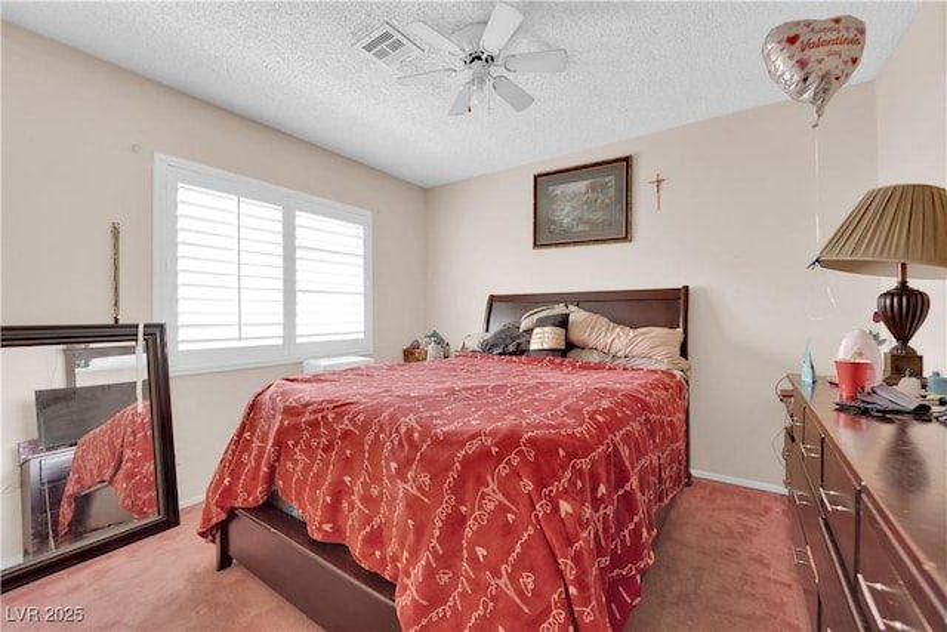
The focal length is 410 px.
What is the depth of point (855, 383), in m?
1.267
